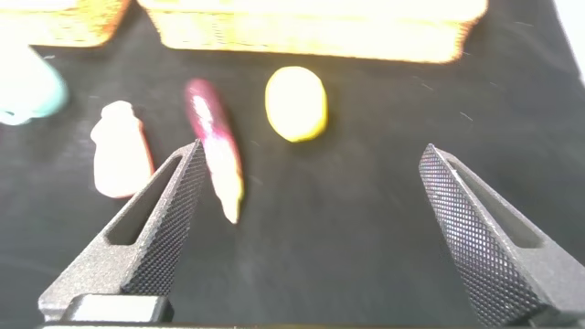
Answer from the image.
the bumpy yellow lemon_width: 6 centimetres
range to the bumpy yellow lemon: 31 centimetres
